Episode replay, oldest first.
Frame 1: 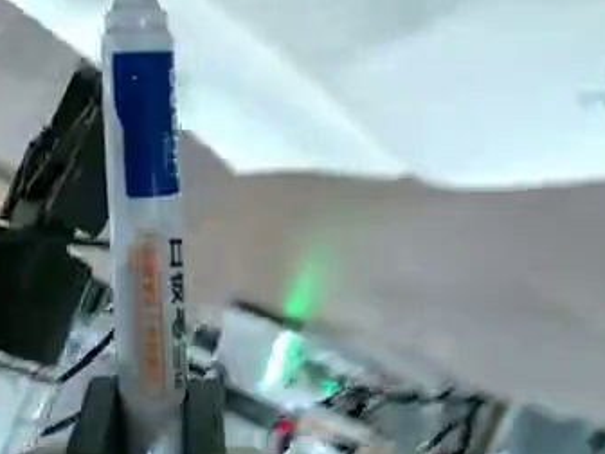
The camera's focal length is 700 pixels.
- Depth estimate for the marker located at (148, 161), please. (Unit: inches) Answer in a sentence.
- The camera is 5.1 inches from the marker located at (148, 161).
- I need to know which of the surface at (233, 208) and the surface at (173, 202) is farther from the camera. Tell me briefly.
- Probably the surface at (233, 208).
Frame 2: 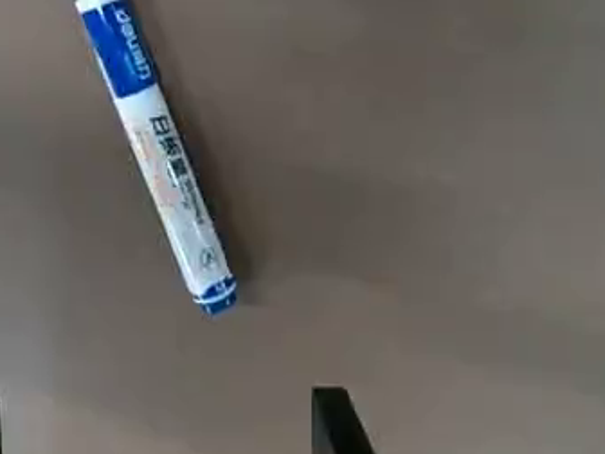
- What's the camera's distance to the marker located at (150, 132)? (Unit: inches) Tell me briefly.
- 8.1 inches from the camera.
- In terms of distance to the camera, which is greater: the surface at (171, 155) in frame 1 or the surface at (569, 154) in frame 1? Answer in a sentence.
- The surface at (569, 154) in frame 1 is more distant.
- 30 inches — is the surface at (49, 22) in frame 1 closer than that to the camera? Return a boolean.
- True
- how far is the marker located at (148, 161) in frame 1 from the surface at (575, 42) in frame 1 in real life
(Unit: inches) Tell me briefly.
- Straight line: 6.2 inches.
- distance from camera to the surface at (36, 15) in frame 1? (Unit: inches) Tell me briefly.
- Somewhere near 13.9 inches.
